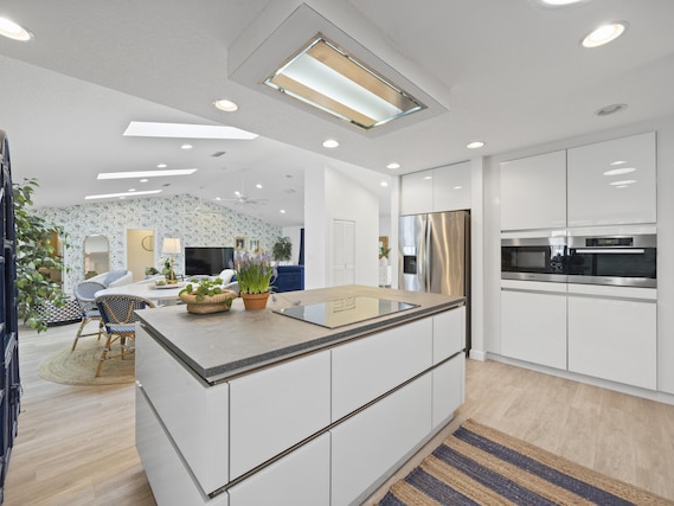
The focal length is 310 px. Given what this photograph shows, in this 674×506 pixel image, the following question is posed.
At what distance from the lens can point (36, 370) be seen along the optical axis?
3.38m

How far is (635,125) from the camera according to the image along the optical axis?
2622mm

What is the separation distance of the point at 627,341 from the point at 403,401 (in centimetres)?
234

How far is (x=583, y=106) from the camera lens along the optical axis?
226 centimetres

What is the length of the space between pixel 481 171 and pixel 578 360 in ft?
6.86

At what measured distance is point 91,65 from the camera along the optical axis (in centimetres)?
168

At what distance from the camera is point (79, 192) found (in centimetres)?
613

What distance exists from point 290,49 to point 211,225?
31.4ft

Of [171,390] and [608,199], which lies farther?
[608,199]

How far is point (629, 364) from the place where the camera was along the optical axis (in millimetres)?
2674

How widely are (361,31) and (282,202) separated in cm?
774

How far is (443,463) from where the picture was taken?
5.98ft

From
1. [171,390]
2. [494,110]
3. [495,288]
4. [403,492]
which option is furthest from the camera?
[495,288]

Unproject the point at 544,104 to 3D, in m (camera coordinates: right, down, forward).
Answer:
(1.49, -1.07, 2.25)

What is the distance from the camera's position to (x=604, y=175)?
275 cm

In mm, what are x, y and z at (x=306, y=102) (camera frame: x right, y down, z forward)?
(-157, -769, 1599)

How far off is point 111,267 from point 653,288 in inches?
397

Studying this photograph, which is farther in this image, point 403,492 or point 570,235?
point 570,235

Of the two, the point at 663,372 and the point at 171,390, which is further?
the point at 663,372

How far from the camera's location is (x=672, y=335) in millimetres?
2527

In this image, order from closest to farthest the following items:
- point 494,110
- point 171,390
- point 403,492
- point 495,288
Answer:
point 171,390 → point 403,492 → point 494,110 → point 495,288

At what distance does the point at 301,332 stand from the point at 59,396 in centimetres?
286

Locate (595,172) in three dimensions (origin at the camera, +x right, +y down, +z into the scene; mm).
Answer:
(2312, -723, 2800)
